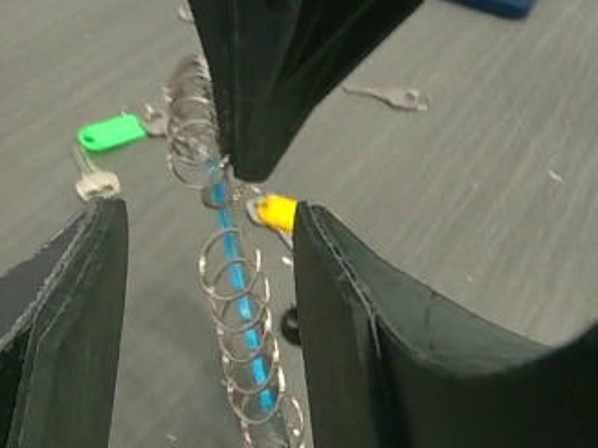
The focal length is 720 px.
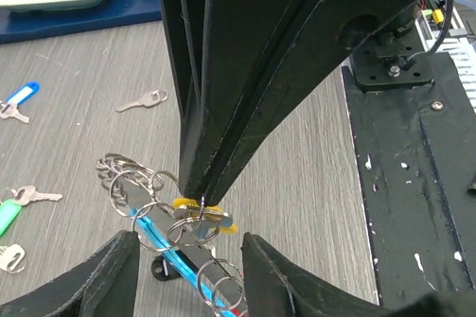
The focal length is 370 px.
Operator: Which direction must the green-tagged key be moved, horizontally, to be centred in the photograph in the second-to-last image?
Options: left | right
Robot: right
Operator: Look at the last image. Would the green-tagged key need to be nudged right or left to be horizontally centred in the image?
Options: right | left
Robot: right
